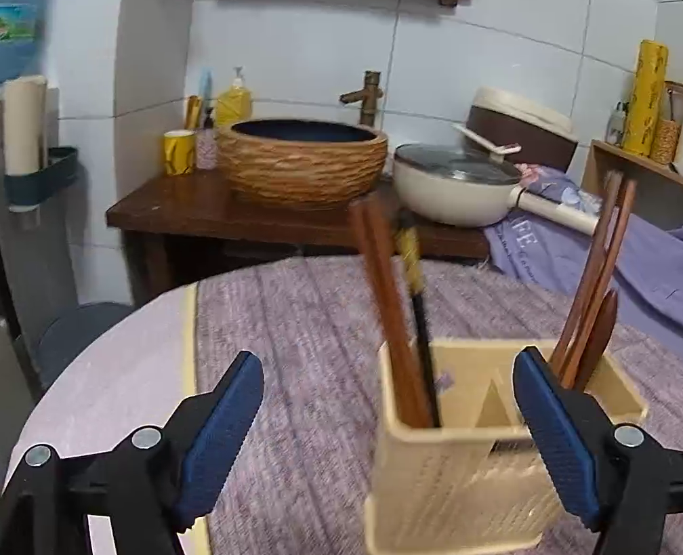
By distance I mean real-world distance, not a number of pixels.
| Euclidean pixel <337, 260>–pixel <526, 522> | 0.480m. |
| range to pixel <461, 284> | 0.609m. |
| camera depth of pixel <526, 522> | 0.223m. |
